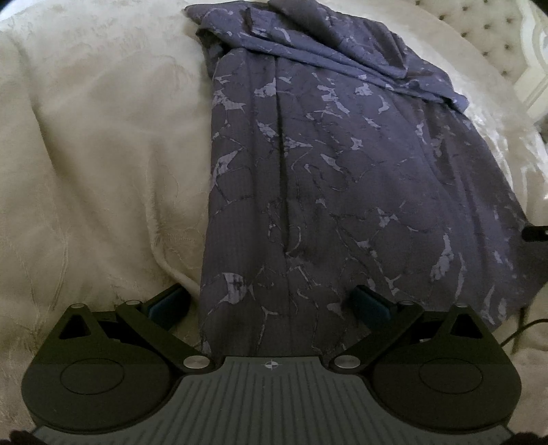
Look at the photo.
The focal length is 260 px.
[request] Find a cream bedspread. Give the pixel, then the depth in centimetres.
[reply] column 86, row 154, 12.7 cm
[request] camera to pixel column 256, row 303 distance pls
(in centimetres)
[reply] In camera coordinates, pixel column 256, row 303 has a depth of 12.5 cm.
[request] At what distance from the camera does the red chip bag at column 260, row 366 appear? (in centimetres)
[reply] The camera can't see the red chip bag from here.
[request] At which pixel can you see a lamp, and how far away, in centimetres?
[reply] I can't spot any lamp.
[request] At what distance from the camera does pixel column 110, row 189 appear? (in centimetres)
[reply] The camera is separated from pixel column 110, row 189 by 12.7 cm.
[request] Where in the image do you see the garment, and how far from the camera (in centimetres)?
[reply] column 343, row 171, 17.7 cm
